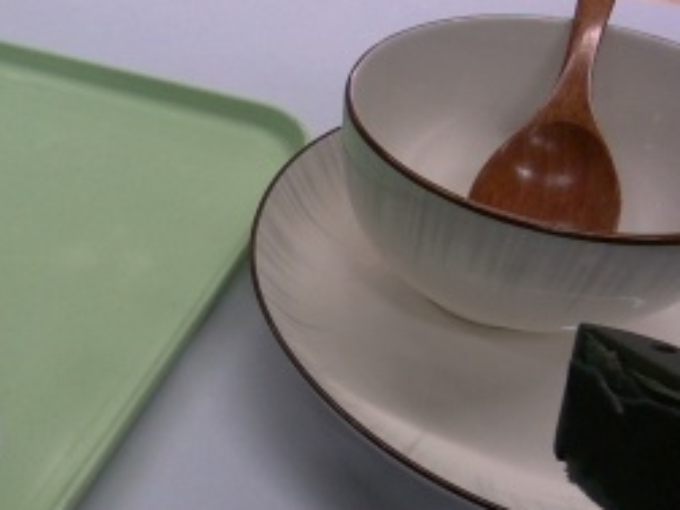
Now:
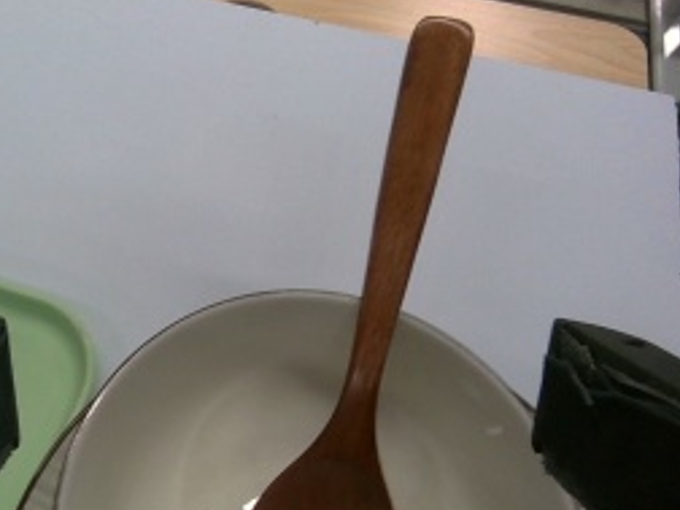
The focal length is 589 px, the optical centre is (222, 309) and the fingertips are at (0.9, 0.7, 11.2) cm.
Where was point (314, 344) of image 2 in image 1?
[523, 69]
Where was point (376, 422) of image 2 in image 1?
[588, 89]
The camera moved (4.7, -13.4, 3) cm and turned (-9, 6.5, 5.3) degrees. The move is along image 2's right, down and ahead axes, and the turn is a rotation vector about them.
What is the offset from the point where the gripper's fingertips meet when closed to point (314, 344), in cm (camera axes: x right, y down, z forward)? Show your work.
Match in image 1: (523, 69)
Lens distortion: small
With the camera's turn undone = (523, 69) rotated by (9, -6.5, -5.3) degrees = (436, -57)
Parallax in y = -57 − 344 = -401 px
Pixels from centre = -57 − 309 = -366 px
Depth = (focal length × move down − pixels from centre × move ahead) / parallax = (589 × (-13.4) − (-366) × 3) / (-401) = (-7892.6 − (-1098)) / (-401) = -6794.6 / (-401) = 16.9 cm
Right of the camera = (x − centre x) × depth / focal length = (314 − 222) × 16.9 / 589 = 2.6 cm
Down from the camera = (y − centre y) × depth / focal length = (344 − 309) × 16.9 / 589 = 1.0 cm
From the fingertips = (right, down, depth) − fingertips = (2.6, 1.0, 16.9) − (0.9, 0.7, 11.2) = (1.7, 0.3, 5.7) cm
If I closed now, would that point be between the fingertips? no
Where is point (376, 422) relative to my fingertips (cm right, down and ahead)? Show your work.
Match in image 1: (588, 89)
Lens distortion: small
With the camera's turn undone = (588, 89) rotated by (9, -6.5, -5.3) degrees = (499, -38)
Parallax in y = -38 − 422 = -460 px
Pixels from centre = -38 − 309 = -347 px
Depth = (focal length × move down − pixels from centre × move ahead) / parallax = (589 × (-13.4) − (-347) × 3) / (-460) = (-7892.6 − (-1041)) / (-460) = -6851.6 / (-460) = 14.9 cm
Right of the camera = (x − centre x) × depth / focal length = (376 − 222) × 14.9 / 589 = 3.9 cm
Down from the camera = (y − centre y) × depth / focal length = (422 − 309) × 14.9 / 589 = 2.9 cm
From the fingertips = (right, down, depth) − fingertips = (3.9, 2.9, 14.9) − (0.9, 0.7, 11.2) = (3.0, 2.2, 3.7) cm
If I closed now, would that point be between the fingertips? no
